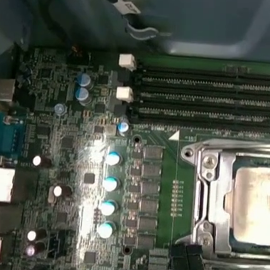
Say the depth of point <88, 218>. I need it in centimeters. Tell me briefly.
Approximately 17.0 cm.
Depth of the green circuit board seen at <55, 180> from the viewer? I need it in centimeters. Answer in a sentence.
That's 17.6 cm.
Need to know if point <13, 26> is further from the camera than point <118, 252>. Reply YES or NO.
NO
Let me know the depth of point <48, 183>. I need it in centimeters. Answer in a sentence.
The depth is 17.6 cm.
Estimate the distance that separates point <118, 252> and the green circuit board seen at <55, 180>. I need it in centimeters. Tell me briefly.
Somewhere around 5.7 cm.
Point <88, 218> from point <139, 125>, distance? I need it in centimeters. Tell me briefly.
About 6.4 cm, straight-line.
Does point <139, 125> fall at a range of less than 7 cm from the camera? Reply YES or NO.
NO
